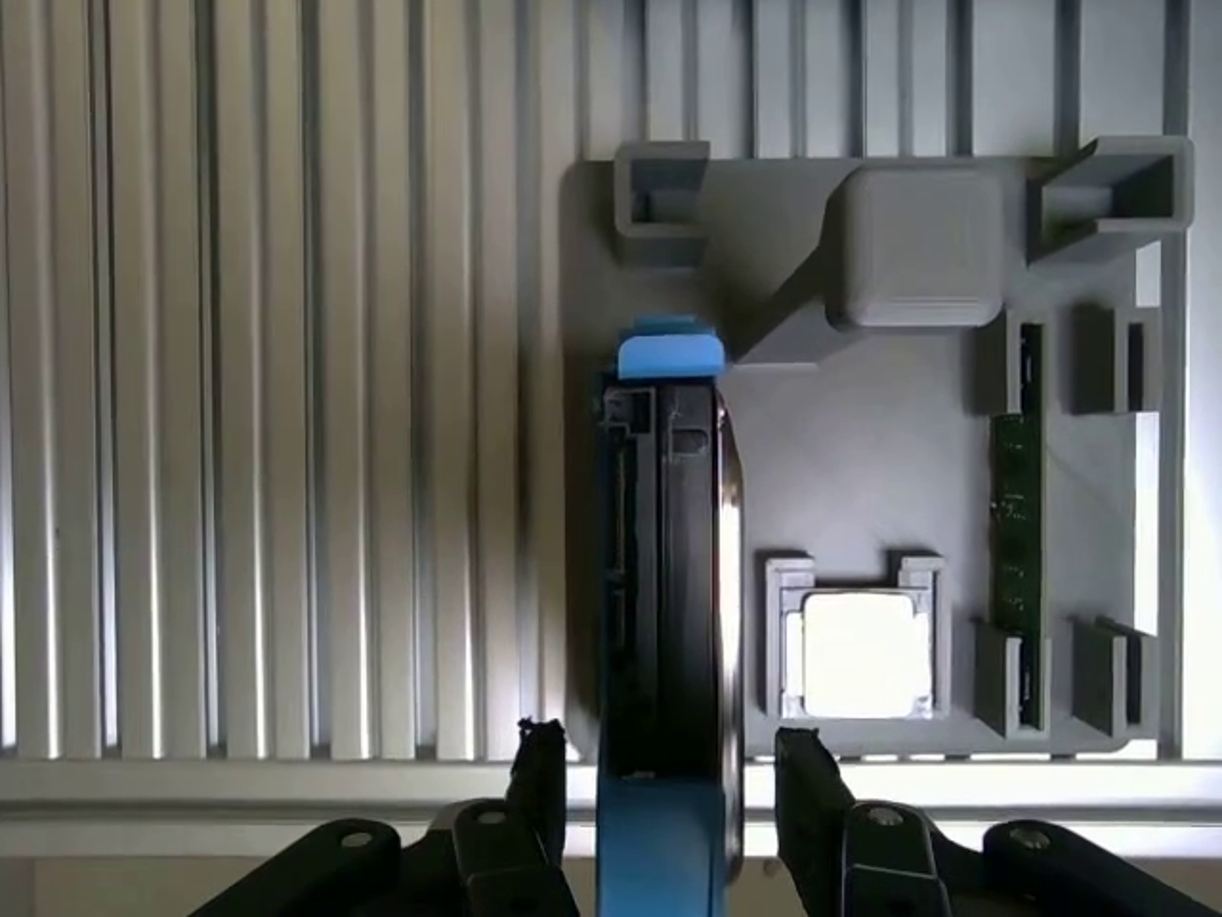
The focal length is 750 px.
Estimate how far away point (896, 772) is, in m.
0.280
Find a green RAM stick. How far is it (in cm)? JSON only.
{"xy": [1014, 501], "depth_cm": 25.8}
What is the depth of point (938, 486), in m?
0.269
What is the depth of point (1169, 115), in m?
0.271
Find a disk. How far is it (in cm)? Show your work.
Position in the image: (669, 610)
Edges: (602, 616), (743, 616)
Apparent span = 743 - 602 = 141 px
True span ≈ 2.4 cm
Distance from the camera = focal length × true span / apparent span = 750 × 2.4 / 141 = 12.8 cm
